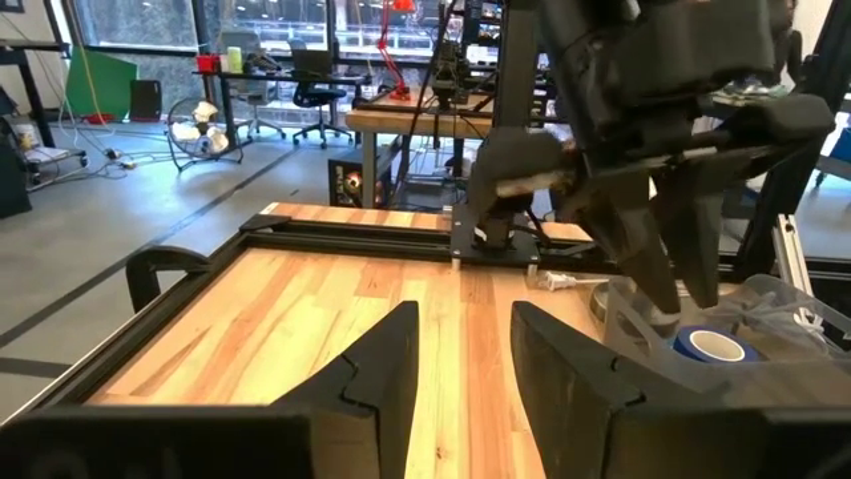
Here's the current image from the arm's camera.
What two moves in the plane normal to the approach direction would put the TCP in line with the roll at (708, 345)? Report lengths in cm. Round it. You'd go 24 cm to the right and 16 cm down.
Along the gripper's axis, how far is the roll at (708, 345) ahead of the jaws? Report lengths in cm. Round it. 23 cm along the approach axis.
